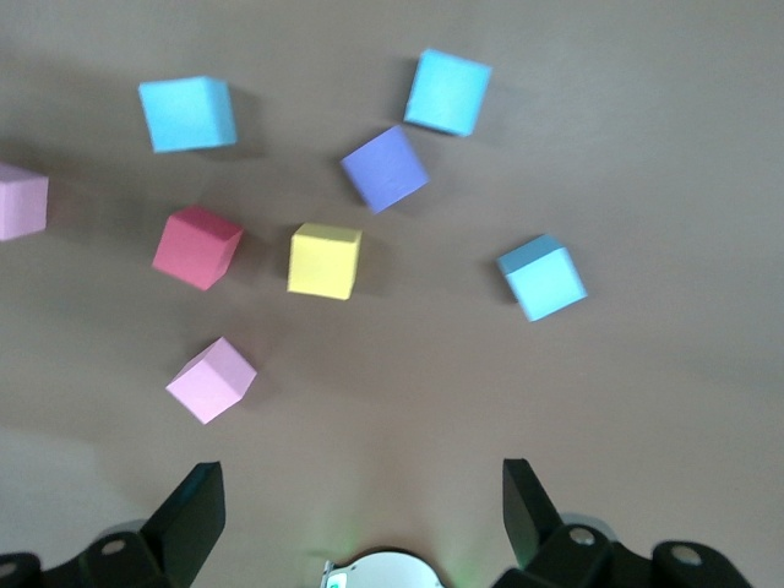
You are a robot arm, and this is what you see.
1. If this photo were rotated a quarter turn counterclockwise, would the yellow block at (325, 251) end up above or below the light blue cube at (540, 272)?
below
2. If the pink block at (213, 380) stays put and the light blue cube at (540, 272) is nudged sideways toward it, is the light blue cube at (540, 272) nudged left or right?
left
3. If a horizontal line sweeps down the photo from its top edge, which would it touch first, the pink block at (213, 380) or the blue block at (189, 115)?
the blue block
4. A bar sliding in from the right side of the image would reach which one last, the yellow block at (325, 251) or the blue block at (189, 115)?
the blue block
